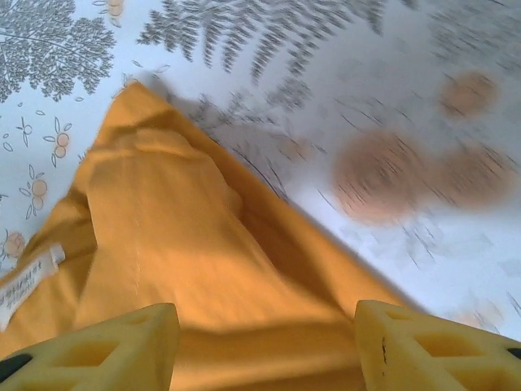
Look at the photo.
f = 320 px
Compared with panning right, does panning the camera left carry more or less chance of the small white tag seen at (15, 292) blocking the middle of the view? Answer: More.
Which direction, left or right, do you sweep the small white tag seen at (15, 292) to get it closer to the gripper, as the camera sees it? Answer: Right.
If this photo were rotated a quarter turn anticlockwise, which part would the orange cloth seen at (161, 219) end up in, bottom or top? Answer: Bottom.
